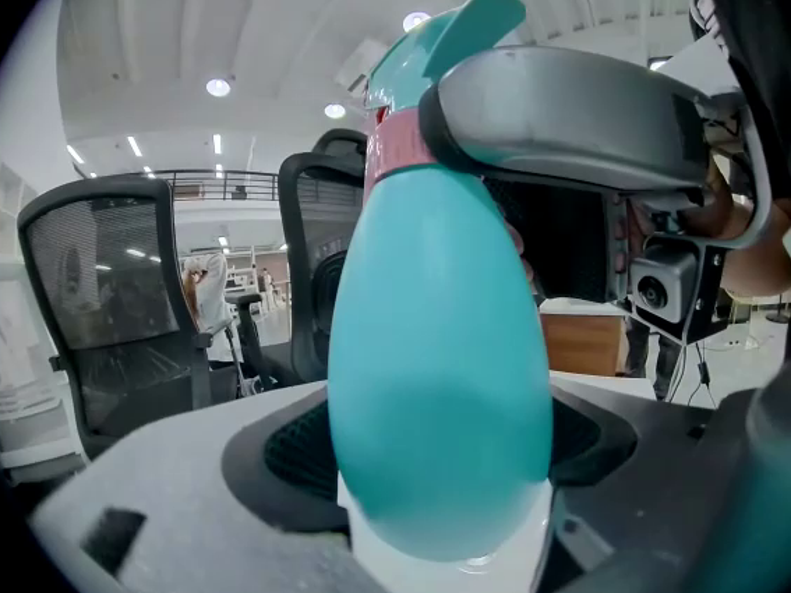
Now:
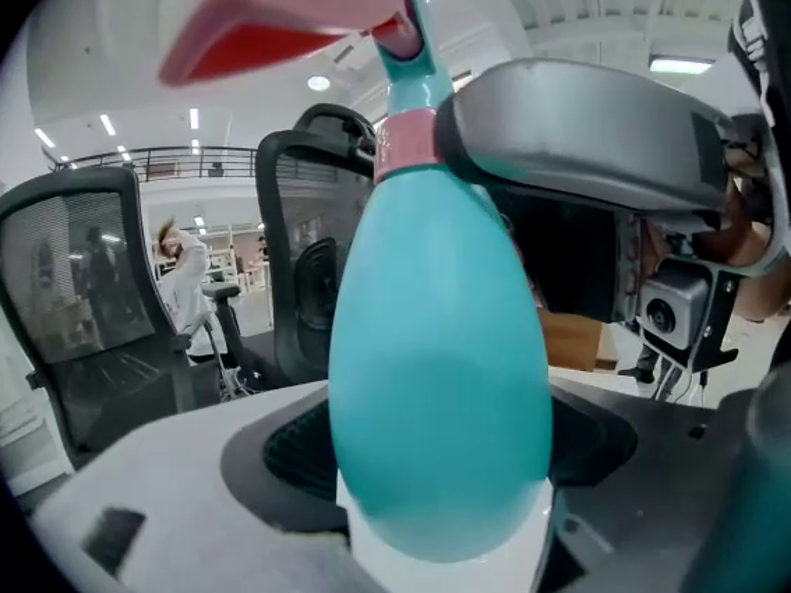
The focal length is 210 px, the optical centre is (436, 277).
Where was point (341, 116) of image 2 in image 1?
[355, 140]
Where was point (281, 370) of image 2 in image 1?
[298, 376]
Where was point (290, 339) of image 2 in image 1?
[307, 346]
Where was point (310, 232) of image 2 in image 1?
[330, 250]
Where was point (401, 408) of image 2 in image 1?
moved
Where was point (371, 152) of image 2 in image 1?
hidden
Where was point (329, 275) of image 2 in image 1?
hidden
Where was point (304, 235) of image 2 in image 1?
[324, 253]
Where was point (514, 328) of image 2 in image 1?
moved
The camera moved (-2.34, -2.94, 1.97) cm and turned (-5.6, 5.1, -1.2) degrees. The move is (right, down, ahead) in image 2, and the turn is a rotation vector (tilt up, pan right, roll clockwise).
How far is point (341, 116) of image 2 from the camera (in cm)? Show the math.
Same point in image 1: (355, 140)
Lens distortion: too large to triangulate
Depth ≈ 46.0 cm
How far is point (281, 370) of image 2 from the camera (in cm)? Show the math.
Same point in image 1: (298, 376)
Lens distortion: too large to triangulate
Depth ≈ 42.9 cm
